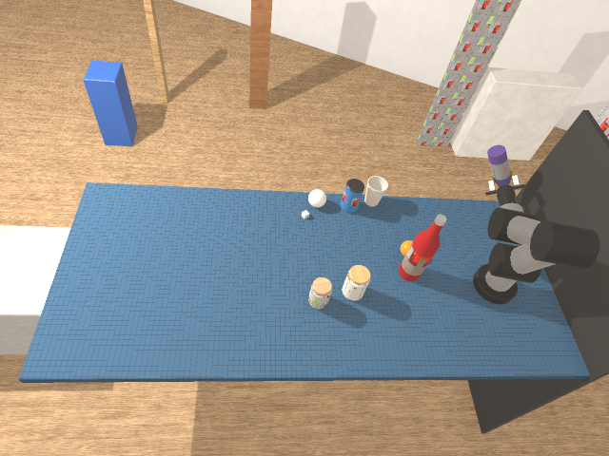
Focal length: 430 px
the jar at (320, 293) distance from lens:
1.28 metres
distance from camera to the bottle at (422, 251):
1.32 metres
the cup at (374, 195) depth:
1.58 metres
